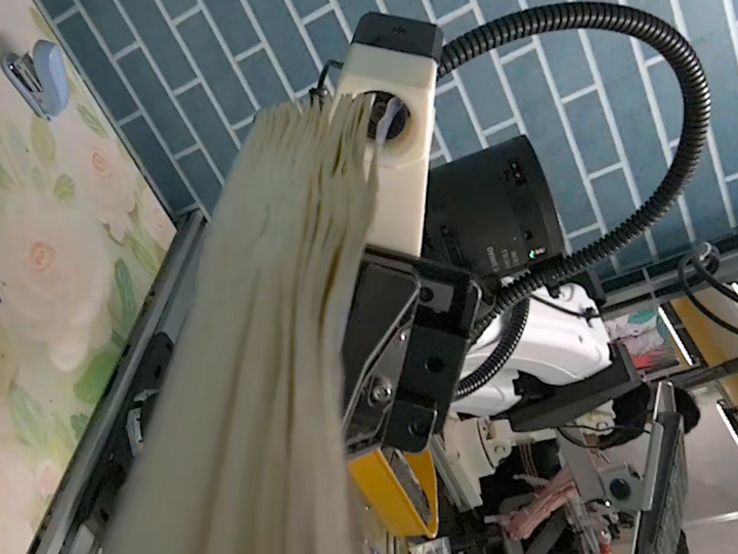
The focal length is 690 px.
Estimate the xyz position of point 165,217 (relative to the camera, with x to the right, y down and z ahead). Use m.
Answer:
(-0.229, -0.060, 0.730)

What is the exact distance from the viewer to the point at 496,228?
321mm

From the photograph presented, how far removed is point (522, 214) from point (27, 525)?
0.358 metres

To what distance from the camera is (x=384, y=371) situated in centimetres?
23.5

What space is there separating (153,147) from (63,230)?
0.244 meters

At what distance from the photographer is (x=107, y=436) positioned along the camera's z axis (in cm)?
53.2

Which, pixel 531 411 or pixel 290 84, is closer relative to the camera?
pixel 531 411

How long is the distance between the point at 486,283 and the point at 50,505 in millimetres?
344

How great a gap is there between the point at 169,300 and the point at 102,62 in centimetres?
26.3

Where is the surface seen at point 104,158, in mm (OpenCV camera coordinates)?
(-268, -110, 650)

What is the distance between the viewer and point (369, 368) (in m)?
0.228

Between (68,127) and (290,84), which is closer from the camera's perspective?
(68,127)

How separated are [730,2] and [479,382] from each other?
52.8 cm

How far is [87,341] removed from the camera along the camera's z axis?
54.6 centimetres

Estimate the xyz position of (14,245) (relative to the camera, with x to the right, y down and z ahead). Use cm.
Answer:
(-27.6, -2.2, 49.7)

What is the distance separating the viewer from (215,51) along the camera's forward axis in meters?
0.714

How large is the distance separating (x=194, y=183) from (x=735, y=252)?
603mm

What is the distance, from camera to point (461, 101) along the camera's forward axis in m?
0.745

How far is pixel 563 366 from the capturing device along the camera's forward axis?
50.3 centimetres

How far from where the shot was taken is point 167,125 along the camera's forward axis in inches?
29.89
